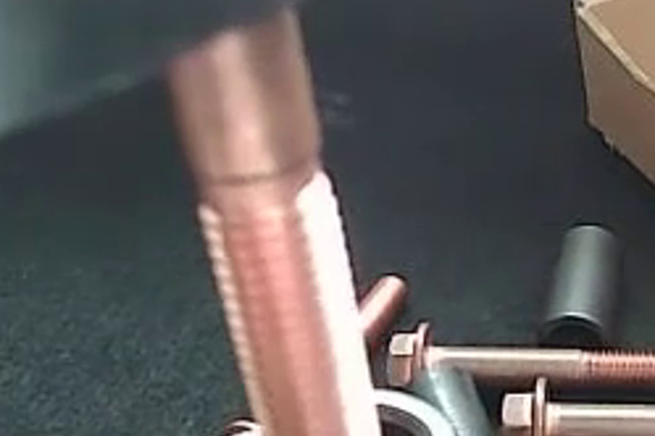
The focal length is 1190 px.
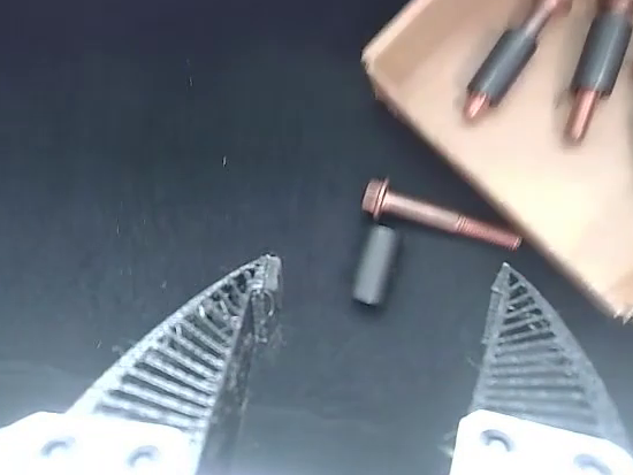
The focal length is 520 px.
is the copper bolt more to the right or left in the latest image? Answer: right
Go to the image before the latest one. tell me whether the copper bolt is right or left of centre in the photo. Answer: right
